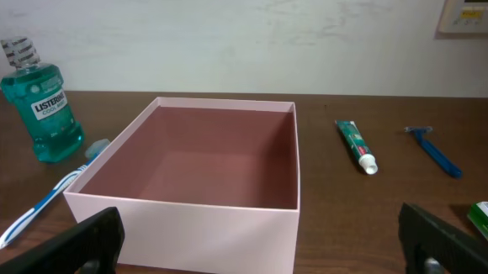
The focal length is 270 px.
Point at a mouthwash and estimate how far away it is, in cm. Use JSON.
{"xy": [32, 89], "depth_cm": 36.0}
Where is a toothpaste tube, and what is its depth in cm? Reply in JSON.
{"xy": [365, 157], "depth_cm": 38.0}
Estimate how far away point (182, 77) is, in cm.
62.6
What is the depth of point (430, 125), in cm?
49.7
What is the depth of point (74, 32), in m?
0.59
